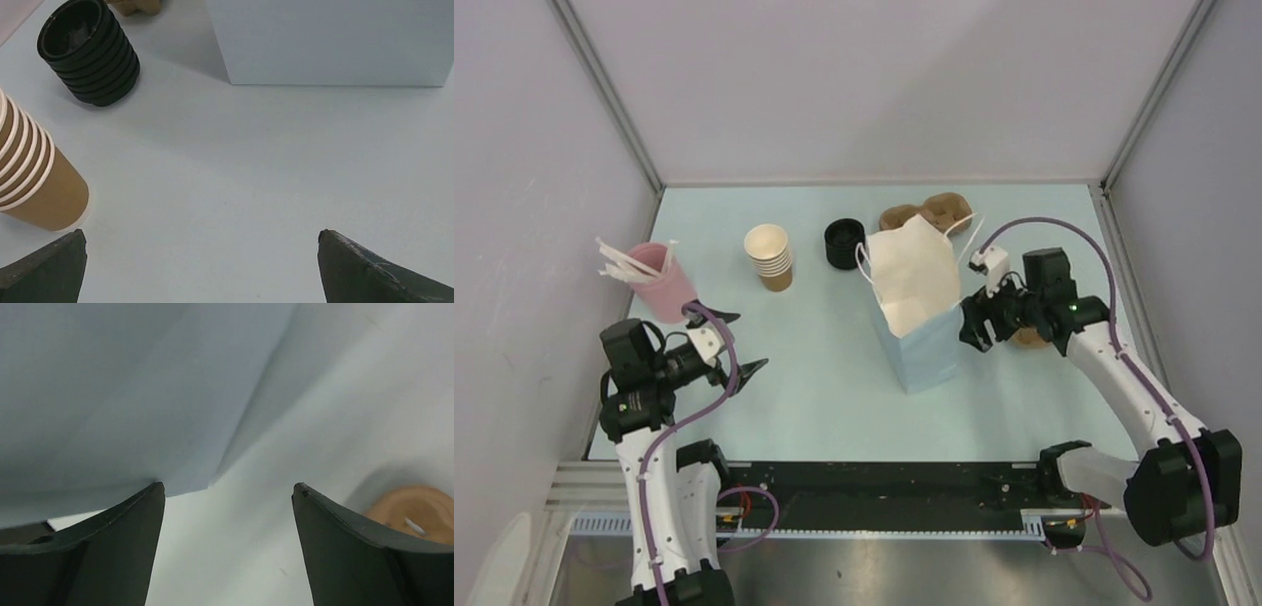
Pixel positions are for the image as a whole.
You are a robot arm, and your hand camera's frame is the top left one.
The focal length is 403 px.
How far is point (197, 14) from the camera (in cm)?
50.9
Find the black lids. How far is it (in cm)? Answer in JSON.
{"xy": [89, 49], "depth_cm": 40.6}
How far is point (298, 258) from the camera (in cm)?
34.0
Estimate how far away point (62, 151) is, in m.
0.47
